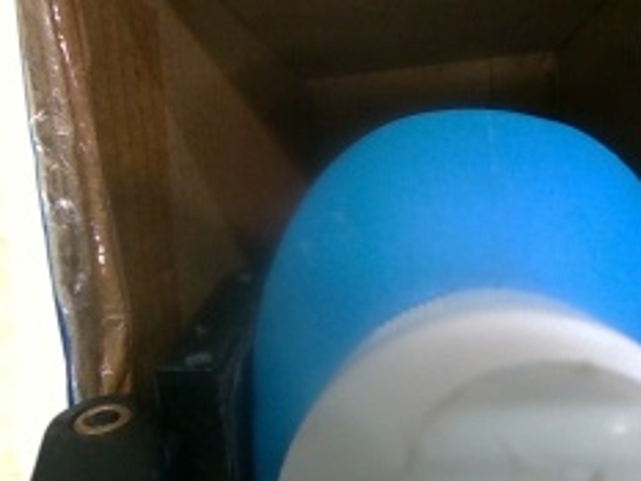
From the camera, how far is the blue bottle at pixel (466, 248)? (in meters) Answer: About 0.067 m.
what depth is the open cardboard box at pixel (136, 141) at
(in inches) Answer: Its depth is about 3.5 in.
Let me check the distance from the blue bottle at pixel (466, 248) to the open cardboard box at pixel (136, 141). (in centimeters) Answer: The distance is about 5.0 cm.
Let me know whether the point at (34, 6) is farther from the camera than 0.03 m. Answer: Yes.
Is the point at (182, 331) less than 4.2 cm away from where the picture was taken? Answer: No.
